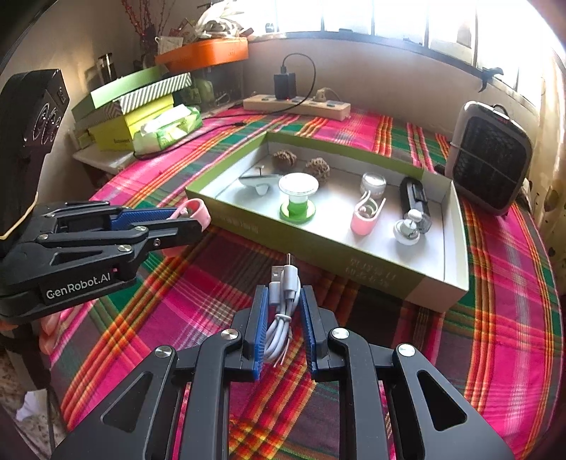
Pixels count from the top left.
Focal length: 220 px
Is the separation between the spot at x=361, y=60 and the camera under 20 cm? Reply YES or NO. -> NO
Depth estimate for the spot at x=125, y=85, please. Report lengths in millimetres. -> 314 mm
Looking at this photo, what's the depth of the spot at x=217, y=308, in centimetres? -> 14.6 cm
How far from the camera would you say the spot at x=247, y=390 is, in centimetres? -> 10.7 cm
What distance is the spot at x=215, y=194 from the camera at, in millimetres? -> 220 mm
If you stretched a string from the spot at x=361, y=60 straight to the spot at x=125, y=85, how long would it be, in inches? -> 22.8 in
